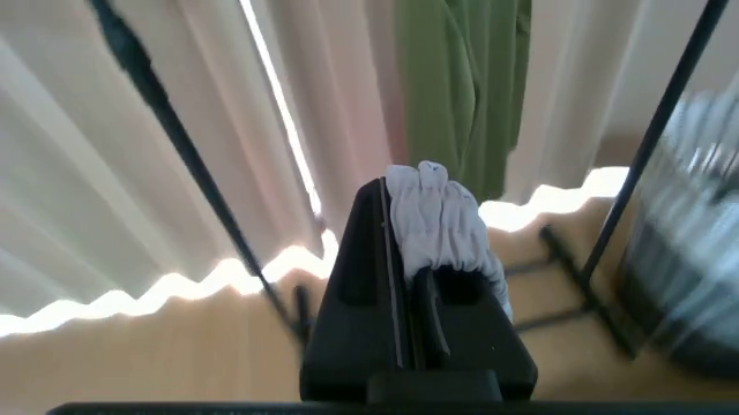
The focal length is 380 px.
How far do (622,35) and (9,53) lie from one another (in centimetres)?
100.4

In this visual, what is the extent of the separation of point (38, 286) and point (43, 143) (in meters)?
0.469

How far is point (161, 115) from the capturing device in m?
0.414

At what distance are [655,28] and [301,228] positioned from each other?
80.7cm

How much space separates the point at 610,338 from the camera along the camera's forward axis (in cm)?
82.3

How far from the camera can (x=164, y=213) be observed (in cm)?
78.7

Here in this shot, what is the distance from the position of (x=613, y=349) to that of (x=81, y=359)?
4.198 ft

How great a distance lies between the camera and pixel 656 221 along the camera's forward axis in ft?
2.241

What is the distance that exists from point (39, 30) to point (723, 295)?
1.119 meters

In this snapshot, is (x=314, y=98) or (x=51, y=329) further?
(x=51, y=329)

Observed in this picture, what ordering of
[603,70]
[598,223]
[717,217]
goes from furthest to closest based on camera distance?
[598,223] → [603,70] → [717,217]

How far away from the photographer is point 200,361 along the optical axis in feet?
2.897

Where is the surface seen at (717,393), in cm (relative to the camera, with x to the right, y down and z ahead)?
(70.4, 37.7, 74.8)

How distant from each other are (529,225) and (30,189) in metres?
1.143

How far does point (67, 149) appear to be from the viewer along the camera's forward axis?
0.644m

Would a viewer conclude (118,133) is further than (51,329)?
No

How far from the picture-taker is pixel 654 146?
617mm

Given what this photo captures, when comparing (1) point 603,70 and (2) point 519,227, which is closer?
(1) point 603,70

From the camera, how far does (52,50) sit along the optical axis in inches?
20.74

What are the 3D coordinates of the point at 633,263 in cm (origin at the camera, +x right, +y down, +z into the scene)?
(56.4, 11.9, 78.8)

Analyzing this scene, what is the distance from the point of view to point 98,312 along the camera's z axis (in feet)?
3.266

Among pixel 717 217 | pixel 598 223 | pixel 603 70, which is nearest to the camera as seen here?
pixel 717 217

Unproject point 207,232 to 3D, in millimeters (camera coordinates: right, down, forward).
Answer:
(-366, 54, 834)
